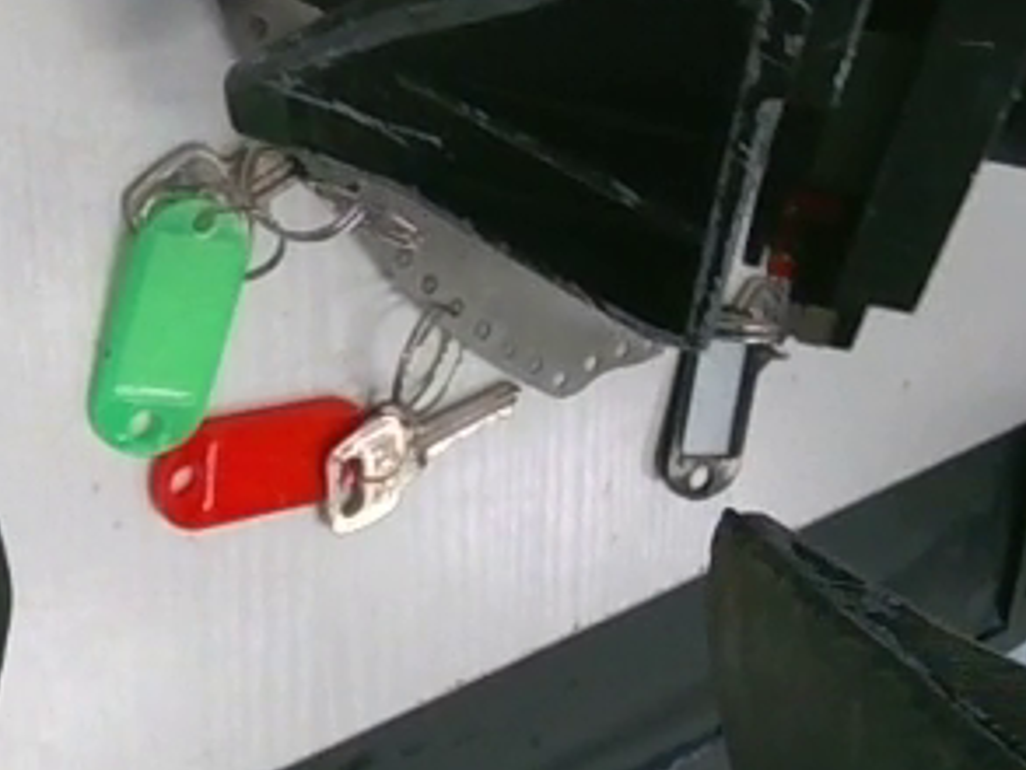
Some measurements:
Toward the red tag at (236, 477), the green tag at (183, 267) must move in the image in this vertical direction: down.
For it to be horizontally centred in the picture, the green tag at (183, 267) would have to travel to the right.
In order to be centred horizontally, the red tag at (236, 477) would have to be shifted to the right.
